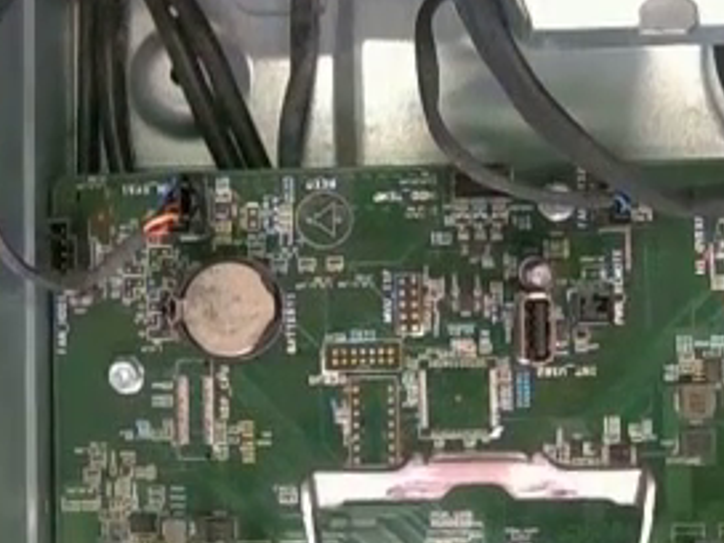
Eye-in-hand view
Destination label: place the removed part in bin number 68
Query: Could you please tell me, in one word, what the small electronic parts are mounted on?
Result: Motherboard
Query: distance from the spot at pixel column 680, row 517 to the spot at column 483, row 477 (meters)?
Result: 0.04
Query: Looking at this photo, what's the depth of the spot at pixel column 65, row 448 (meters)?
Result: 0.24
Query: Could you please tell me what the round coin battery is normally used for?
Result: Keeping the clock and settings powered
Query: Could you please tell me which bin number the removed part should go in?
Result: The removed part should go in bin number 68.
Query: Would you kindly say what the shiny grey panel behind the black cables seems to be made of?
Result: It seems to be made of metal.
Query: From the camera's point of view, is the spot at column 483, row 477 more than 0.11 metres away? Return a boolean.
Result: True
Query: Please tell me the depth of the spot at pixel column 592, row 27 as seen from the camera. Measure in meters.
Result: 0.15
